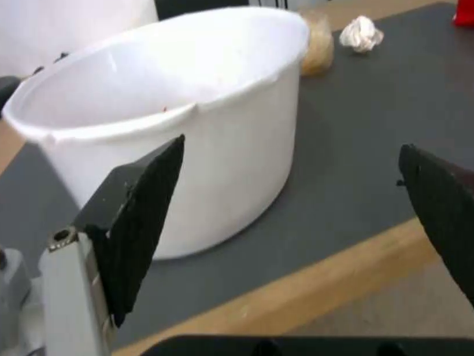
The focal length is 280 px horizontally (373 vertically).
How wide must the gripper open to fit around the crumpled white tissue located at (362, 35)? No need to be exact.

6 cm

